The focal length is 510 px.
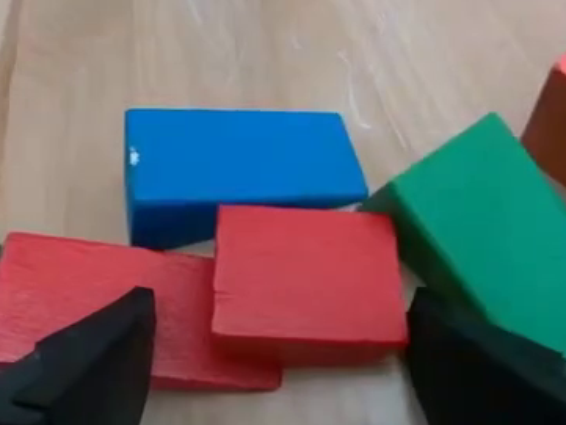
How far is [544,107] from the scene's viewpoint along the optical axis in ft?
0.390

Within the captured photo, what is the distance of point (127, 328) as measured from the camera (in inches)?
3.19

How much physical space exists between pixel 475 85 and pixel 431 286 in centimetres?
6.5

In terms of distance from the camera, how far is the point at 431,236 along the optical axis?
107 millimetres

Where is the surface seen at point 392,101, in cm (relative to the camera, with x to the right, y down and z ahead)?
(3.1, -3.2, 15.0)

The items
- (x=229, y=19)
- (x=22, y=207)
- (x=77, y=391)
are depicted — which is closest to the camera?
(x=77, y=391)

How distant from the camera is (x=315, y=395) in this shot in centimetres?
11.3

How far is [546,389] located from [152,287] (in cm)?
7.5

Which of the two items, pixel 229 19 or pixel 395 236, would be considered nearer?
pixel 395 236

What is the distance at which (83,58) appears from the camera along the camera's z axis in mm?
175

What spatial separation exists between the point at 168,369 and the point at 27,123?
107mm

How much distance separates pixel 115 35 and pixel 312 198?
0.105 m

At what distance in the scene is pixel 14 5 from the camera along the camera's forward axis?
196mm

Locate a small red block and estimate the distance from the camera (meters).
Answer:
[306, 281], 0.102 meters

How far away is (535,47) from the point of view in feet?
0.503

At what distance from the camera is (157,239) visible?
0.412 ft

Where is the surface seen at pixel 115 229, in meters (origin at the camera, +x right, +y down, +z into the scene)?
(-0.047, 0.005, 0.139)

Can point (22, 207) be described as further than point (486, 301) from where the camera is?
Yes
